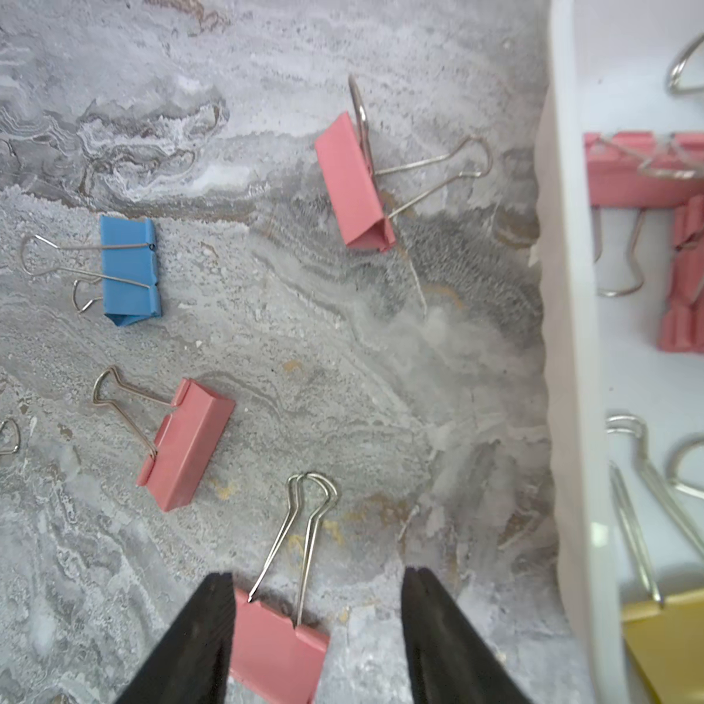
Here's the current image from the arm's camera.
Q1. To push the blue clip @ [129, 262] off the nearer of the photo's left and right edges, which side of it do I poke, right or left?
A1. Right

Q2. Would the blue clip @ [129, 262] be in the half of this photo touching the neighbouring image if the neighbour went on the right?
A2. No

Q3. In the camera view, which side of the outer pink clip @ [180, 450], left or right, faces away from the gripper?
A3. Left

Q4. If a grasp were aimed at the exact centre of this view, on which side of the outer pink clip @ [180, 450] would the gripper close, right or left?
A4. Right

Q5. With y measured upward from the image's bottom edge, is the y of the outer pink clip @ [180, 450] greater than the y of the blue clip @ [129, 262]?
A5. No

